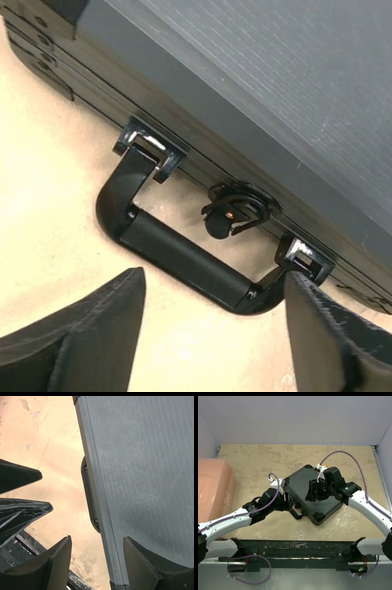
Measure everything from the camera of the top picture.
By how much, and which way, is the small latch located at x=239, y=211 off to the side of the gripper?
Answer:
0.01 metres to the right.
How far ahead along the tool axis is the small latch located at x=239, y=211 from the TCP?
Answer:
About 0.07 metres.
